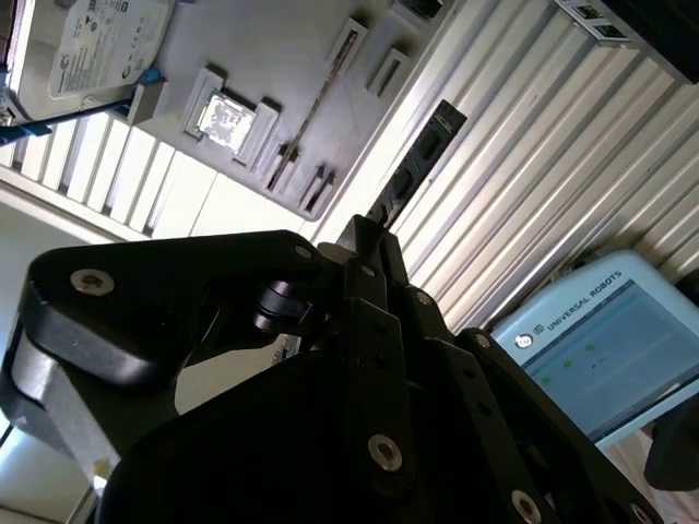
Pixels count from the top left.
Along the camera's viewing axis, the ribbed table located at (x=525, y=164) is 36.6 cm out.
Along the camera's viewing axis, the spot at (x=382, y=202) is 15.9 cm out.
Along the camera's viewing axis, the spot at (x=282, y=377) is 8.0 cm out.
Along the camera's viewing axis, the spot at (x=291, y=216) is 39.3 cm out.
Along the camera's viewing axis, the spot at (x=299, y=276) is 10.3 cm out.
